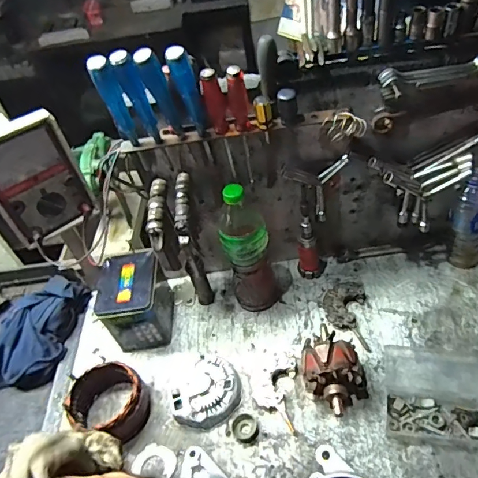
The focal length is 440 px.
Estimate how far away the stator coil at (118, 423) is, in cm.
70.0
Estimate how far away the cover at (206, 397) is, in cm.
71.5
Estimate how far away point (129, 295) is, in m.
0.75
